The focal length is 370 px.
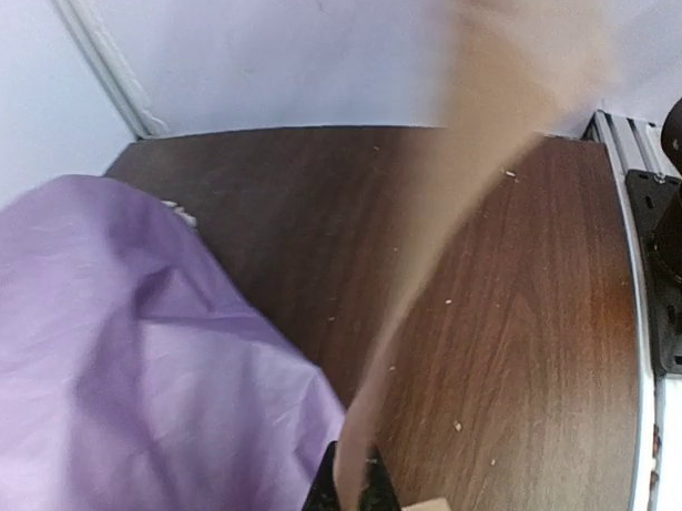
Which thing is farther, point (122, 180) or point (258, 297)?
point (122, 180)

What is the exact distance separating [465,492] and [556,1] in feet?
1.37

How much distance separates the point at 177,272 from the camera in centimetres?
22.3

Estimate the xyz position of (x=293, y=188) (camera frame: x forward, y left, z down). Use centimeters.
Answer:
(36.9, 4.8, -6.7)

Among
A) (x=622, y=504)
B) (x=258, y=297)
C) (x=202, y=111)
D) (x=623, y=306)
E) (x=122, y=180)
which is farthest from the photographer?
(x=202, y=111)

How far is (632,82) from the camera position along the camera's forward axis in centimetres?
29.3

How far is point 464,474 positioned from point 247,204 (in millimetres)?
309

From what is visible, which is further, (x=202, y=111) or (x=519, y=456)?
(x=202, y=111)

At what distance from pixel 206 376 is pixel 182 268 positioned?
0.337 ft

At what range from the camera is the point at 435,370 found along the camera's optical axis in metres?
0.23

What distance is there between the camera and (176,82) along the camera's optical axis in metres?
0.52

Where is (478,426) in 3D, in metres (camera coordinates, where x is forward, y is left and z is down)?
(0.200, -0.083, 0.103)

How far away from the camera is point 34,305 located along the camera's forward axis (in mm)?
112

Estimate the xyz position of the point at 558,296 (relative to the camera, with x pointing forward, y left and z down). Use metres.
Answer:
(0.236, -0.156, 0.029)

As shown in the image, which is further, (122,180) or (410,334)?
(122,180)

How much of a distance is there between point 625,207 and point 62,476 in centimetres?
40.4

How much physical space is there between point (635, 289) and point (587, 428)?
115mm

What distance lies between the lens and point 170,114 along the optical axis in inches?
22.77

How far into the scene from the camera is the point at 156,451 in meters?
0.13

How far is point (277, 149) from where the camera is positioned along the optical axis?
42.0cm

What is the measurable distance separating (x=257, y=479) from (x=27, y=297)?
131 mm

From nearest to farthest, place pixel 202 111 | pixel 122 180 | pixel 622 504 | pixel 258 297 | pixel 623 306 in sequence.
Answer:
1. pixel 622 504
2. pixel 623 306
3. pixel 258 297
4. pixel 122 180
5. pixel 202 111

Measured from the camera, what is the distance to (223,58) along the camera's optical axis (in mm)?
457
